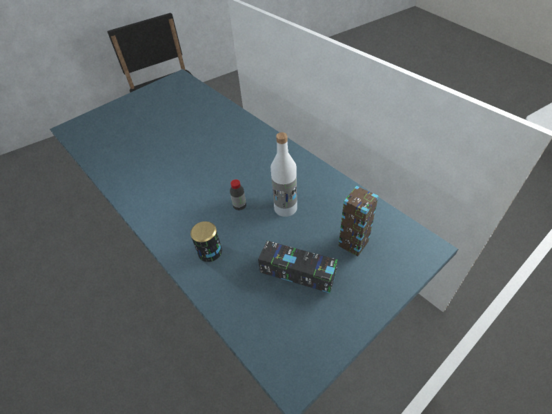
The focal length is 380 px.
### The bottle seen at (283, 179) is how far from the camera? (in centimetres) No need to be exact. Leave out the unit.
111

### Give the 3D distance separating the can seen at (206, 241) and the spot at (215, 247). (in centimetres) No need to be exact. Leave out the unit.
5

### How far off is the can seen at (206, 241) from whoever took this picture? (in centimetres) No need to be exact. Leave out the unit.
106

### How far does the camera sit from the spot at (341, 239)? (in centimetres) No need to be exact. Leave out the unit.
112

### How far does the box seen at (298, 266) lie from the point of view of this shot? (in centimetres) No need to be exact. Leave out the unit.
103

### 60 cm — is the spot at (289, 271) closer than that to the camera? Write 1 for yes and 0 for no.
0

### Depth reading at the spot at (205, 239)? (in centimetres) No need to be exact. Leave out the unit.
106

